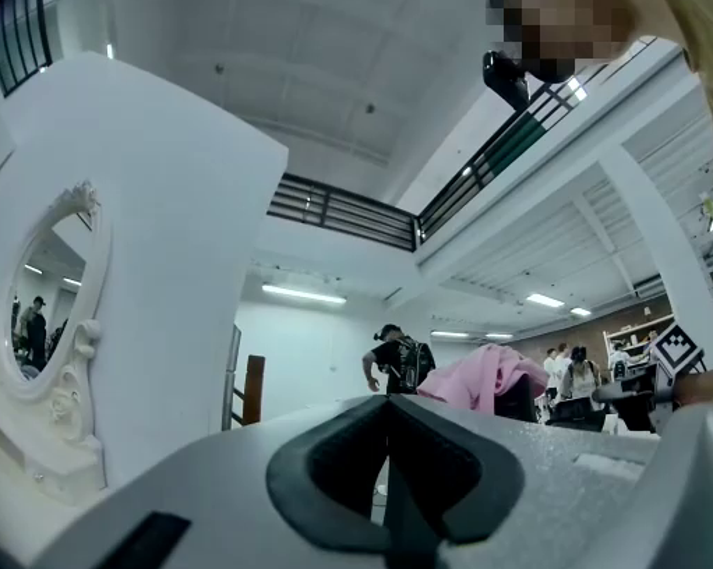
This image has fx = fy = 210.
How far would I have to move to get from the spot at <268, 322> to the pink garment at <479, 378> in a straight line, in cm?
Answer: around 335.7 cm
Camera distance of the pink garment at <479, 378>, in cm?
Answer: around 34.1 cm
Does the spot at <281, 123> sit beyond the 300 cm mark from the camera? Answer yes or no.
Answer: yes
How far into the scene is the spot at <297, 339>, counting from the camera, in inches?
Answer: around 130.1 in
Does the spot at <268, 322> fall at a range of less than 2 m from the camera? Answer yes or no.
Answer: no
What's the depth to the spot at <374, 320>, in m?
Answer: around 3.920 m
